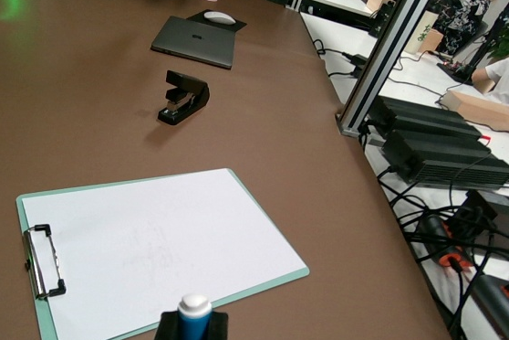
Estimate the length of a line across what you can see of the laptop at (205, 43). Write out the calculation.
Physical span ≈ 21.0 cm
Edge pixels: (159, 32), (233, 50)
Span in the image = √((233 - 159)² + (50 - 32)²) = 76 px
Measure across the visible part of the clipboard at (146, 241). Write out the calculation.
Physical span ≈ 30.9 cm
Edge pixels: (31, 281), (257, 204)
Span in the image = √((257 - 31)² + (281 - 204)²) = 239 px
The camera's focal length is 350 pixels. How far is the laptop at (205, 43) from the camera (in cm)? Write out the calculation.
Distance = focal length × physical span / span in the image = 350 × 21.0 / 76 = 96.7 cm
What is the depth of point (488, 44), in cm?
140.1
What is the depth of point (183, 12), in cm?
123.0
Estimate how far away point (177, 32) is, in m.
1.000
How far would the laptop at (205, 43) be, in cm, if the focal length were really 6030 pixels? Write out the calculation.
Distance = focal length × physical span / span in the image = 6030 × 21.0 / 76 = 1666.2 cm
